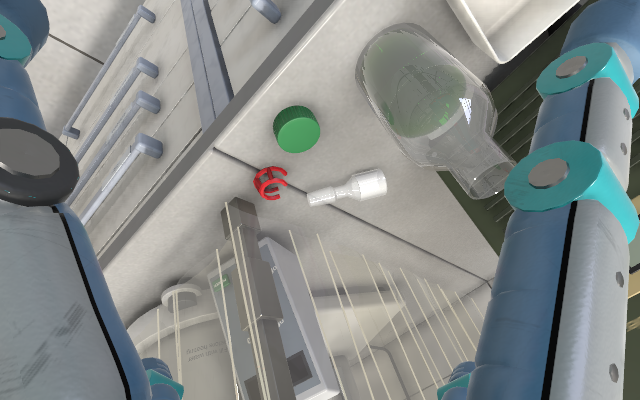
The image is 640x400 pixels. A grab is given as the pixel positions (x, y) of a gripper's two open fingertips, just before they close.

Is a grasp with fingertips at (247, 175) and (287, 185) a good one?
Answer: Yes

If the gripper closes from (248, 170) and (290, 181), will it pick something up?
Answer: Yes

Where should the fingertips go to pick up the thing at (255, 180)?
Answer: [[244, 174], [289, 186]]

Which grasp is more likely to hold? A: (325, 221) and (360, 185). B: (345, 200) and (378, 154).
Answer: B

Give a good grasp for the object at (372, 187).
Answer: [[333, 190], [394, 165]]

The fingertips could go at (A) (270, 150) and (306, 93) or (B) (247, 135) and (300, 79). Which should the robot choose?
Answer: A

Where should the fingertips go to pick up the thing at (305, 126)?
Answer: [[265, 138], [324, 113]]

